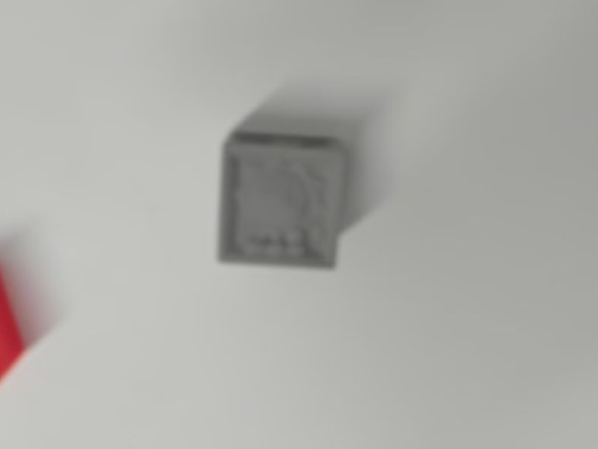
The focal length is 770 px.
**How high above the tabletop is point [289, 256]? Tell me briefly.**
It's 53 millimetres up.

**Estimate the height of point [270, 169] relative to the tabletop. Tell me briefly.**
Its height is 50 millimetres.

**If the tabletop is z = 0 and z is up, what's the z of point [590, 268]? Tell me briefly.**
Its height is 0 millimetres.

